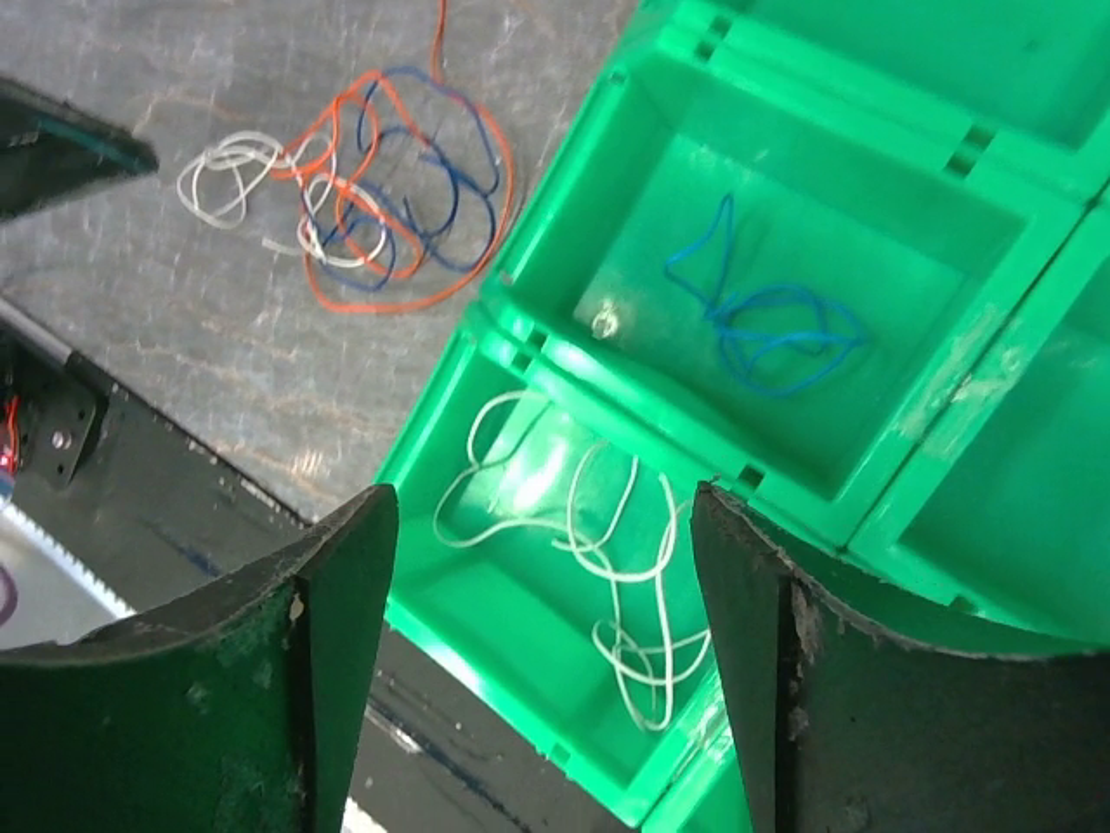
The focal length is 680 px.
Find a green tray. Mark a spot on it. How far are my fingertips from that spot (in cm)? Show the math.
Where the fingertips would meet: pixel (541, 500), depth ≈ 14.9 cm
Green tray: pixel (854, 212), depth ≈ 26.9 cm
Forward = object depth − fingertip depth = 26.9 − 14.9 = 12.0 cm
Right of the fingertips ≈ 12.3 cm
Down from the fingertips ≈ -10.0 cm
Total distance = √(forward² + right² + down²) = √(12.0² + 12.3² + (-10.0)²) = 19.9 cm
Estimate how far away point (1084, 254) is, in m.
0.185
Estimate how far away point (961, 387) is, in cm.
19.6
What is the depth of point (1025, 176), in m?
0.191
